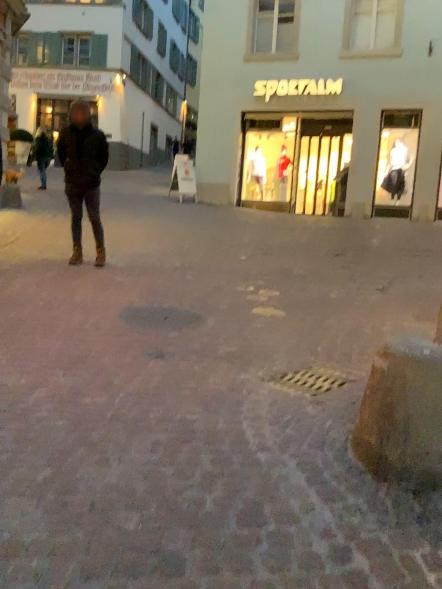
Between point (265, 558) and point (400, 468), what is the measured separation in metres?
0.72

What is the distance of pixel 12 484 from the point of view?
2087mm

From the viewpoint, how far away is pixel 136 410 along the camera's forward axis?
9.22 ft

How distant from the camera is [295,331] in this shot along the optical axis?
14.7 ft

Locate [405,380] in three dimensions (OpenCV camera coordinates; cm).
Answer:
(72, 33, 226)

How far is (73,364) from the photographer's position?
3396mm

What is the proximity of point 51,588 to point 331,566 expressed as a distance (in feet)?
2.73

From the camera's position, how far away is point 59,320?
4.20 metres

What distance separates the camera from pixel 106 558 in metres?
1.77

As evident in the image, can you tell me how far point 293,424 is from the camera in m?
2.82

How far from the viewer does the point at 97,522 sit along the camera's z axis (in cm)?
192

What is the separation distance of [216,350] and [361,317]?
5.29ft

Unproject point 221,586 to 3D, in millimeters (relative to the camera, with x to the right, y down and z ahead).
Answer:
(2, 841, 1703)

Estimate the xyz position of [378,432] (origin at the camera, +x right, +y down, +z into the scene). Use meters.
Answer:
(0.62, 0.54, 2.30)

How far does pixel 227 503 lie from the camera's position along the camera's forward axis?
6.88ft

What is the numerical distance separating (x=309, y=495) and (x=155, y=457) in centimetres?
63
